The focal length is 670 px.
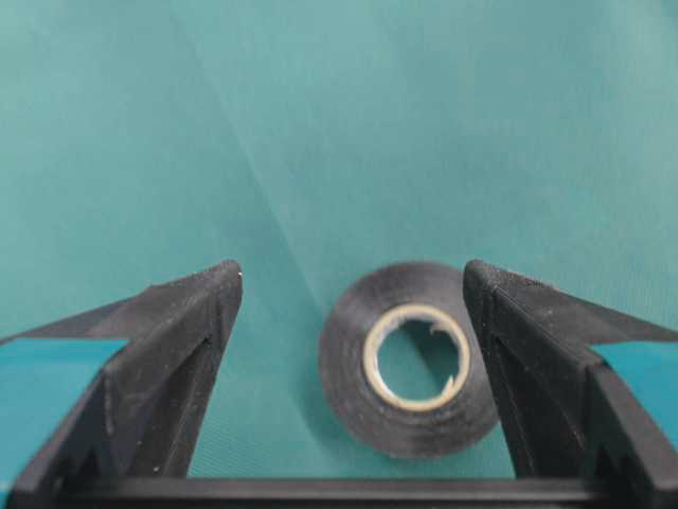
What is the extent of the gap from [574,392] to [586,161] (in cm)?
18.8

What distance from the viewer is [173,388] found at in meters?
0.14

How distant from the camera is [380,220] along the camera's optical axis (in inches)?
10.79

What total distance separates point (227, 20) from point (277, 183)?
85 mm

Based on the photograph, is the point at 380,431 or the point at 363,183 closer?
the point at 380,431

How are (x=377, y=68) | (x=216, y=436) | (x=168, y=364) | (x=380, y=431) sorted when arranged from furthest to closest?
(x=377, y=68) → (x=216, y=436) → (x=380, y=431) → (x=168, y=364)

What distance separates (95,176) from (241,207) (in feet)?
0.22

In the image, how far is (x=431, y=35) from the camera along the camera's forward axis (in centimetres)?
29.3

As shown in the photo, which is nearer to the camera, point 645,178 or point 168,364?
point 168,364

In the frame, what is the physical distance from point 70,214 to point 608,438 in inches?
10.01

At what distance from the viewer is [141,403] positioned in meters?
0.11

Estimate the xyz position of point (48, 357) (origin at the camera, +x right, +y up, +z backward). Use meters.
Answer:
(-0.040, -0.016, -0.097)

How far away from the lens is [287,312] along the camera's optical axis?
26.8 cm

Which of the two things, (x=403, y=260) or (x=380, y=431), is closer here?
(x=380, y=431)

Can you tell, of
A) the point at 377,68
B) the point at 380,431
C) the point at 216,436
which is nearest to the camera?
the point at 380,431

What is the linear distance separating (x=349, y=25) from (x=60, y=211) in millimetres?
151

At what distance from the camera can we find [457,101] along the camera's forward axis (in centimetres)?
28.4

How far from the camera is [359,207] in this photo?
0.907 ft

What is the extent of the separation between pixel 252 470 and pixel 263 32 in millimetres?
188

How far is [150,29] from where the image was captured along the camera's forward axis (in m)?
0.31

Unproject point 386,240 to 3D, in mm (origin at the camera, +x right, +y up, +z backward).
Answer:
(23, 4, -271)

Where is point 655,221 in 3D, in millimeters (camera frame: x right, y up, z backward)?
(127, 11, -260)

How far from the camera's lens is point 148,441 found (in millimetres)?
128
